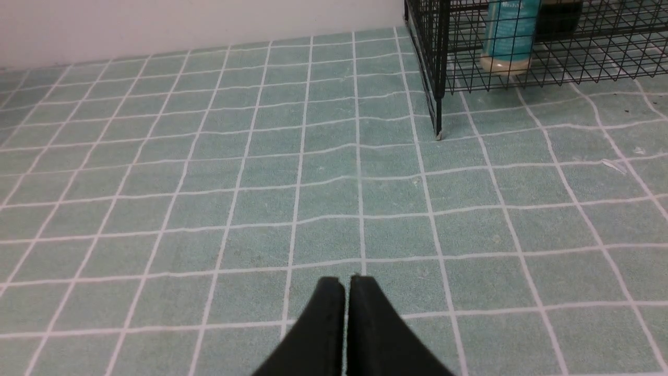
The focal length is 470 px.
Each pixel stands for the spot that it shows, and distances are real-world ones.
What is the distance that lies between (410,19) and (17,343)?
473 mm

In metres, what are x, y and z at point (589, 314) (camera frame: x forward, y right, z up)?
(0.258, 0.138, -0.066)

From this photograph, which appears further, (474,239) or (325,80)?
(325,80)

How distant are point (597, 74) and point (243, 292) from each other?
370mm

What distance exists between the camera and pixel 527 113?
15.76 inches

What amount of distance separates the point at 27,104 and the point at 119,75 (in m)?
0.095

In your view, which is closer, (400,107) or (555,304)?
(555,304)

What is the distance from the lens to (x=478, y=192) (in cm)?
33.6

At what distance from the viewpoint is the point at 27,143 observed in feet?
1.448

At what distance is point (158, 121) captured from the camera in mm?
447

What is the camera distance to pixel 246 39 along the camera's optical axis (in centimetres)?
56.1

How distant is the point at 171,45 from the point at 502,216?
0.438m

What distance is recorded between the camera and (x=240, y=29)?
55.3cm

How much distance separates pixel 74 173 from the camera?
0.398 m

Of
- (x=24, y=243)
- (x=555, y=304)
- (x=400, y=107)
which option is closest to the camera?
(x=555, y=304)

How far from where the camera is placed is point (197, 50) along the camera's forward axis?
1.829ft

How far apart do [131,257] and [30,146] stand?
0.669 feet

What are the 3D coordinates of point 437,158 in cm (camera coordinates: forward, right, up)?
(36.7, 7.9, 2.8)

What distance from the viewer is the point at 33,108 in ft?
1.607

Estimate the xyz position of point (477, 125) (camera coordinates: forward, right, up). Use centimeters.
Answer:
(39.5, 11.8, 5.7)

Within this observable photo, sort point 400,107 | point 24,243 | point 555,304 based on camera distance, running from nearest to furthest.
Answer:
point 555,304 → point 24,243 → point 400,107

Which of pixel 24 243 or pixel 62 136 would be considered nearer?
pixel 24 243

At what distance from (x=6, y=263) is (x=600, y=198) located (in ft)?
1.346
